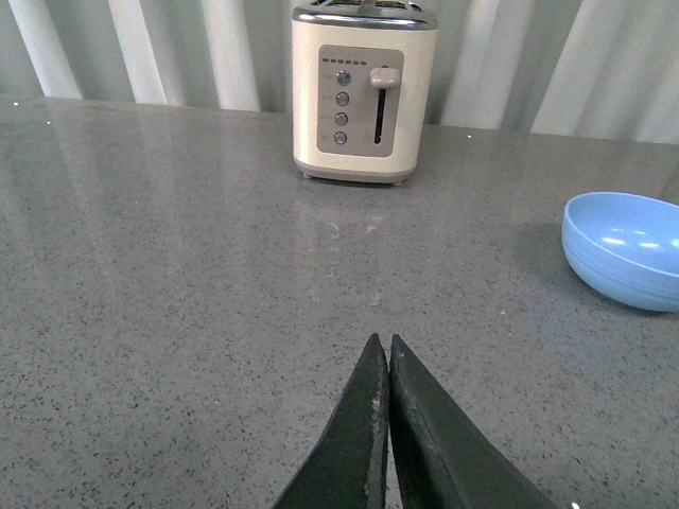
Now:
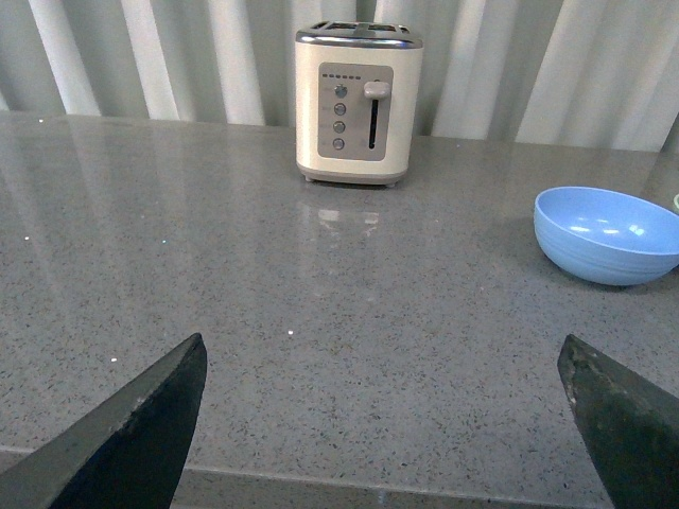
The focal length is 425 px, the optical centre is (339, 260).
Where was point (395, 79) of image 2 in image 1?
[405, 64]
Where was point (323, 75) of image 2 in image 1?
[323, 60]
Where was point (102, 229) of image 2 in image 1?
[73, 235]
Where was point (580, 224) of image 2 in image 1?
[614, 235]
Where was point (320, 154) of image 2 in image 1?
[320, 149]
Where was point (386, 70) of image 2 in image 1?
[396, 55]
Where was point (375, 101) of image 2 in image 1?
[382, 90]
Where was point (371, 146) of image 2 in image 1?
[377, 141]
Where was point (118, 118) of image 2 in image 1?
[100, 101]
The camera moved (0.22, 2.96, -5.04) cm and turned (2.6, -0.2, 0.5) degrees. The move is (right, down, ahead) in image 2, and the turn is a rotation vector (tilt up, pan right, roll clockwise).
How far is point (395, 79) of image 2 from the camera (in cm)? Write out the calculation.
In image 1: (405, 64)
Lens distortion: small
Without the rotation = (405, 64) rotated by (-2.6, 0.2, -0.5) degrees = (404, 86)
Shift in x = 404 - 395 = 9 px, too small to triangulate
Depth: about 47.6 cm
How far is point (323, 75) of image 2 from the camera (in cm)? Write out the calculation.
In image 1: (323, 60)
Lens distortion: small
Without the rotation = (323, 60) rotated by (-2.6, 0.2, -0.5) degrees = (323, 83)
Shift in y = 83 - 75 = 8 px, too small to triangulate
Depth: about 48.1 cm
